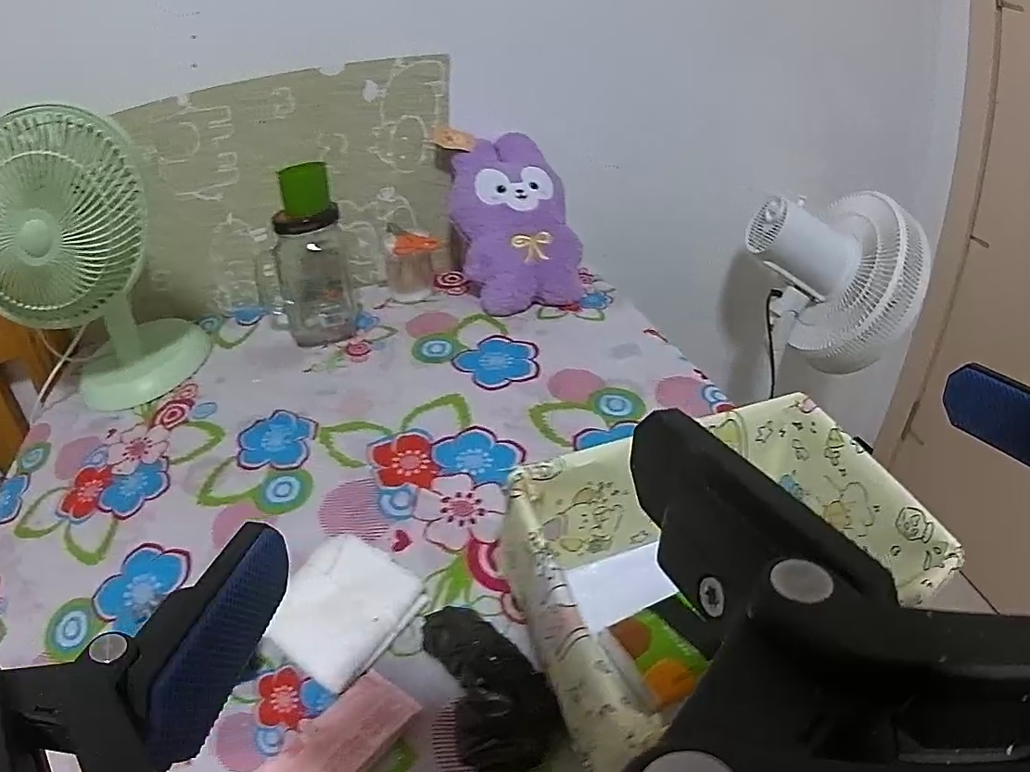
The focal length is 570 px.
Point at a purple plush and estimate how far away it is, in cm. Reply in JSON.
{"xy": [506, 204], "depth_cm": 61.8}
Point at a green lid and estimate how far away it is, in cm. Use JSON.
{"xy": [306, 183], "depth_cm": 51.4}
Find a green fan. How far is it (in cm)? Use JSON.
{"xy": [48, 221], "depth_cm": 34.5}
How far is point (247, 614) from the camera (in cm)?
8.8
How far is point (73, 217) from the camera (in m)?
0.358
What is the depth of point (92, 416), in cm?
48.2
